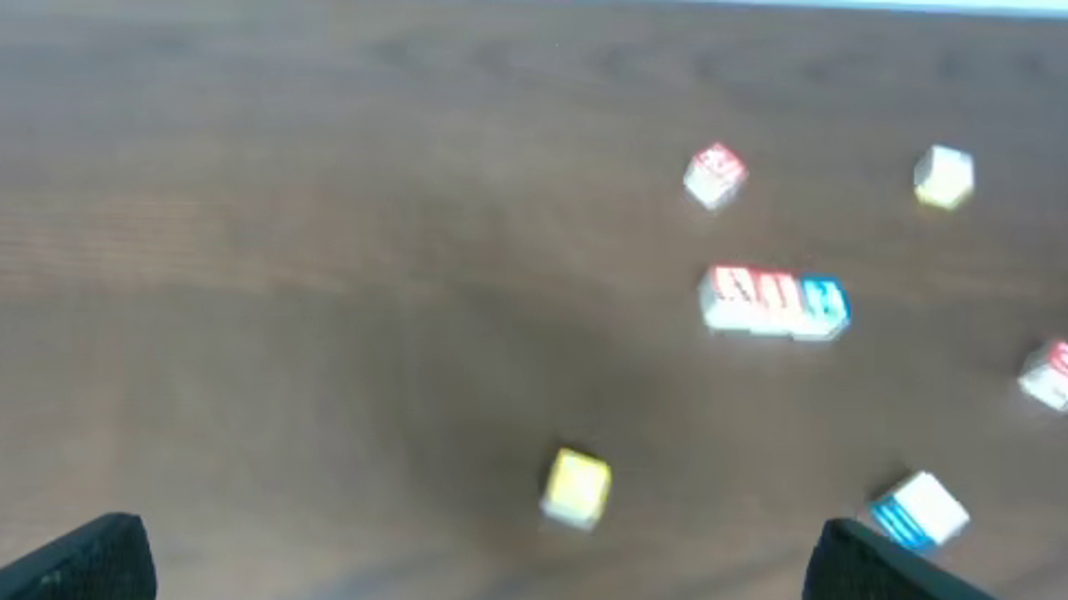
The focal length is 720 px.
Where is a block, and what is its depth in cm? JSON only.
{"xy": [943, 176], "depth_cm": 56.5}
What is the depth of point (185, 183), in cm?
54.4
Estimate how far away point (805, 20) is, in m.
0.691
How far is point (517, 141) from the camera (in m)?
0.587
